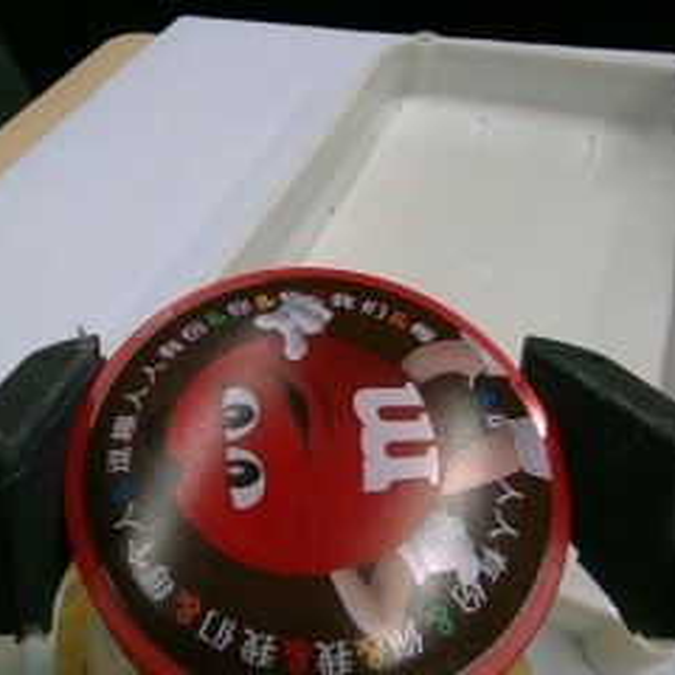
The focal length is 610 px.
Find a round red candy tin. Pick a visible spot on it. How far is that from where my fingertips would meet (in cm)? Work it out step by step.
Where the fingertips would meet: pixel (308, 378), depth ≈ 11.4 cm
Round red candy tin: pixel (319, 507), depth ≈ 7.4 cm
Ahead = object depth − fingertip depth = 7.4 − 11.4 = -4.0 cm
Right of the fingertips ≈ -0.2 cm
Down from the fingertips ≈ 1.3 cm
Distance = √(ahead² + right² + down²) = √((-4.0)² + (-0.2)² + 1.3²) = 4.2 cm
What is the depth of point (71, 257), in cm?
34.6
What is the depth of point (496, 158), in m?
0.361
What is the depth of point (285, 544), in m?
0.072
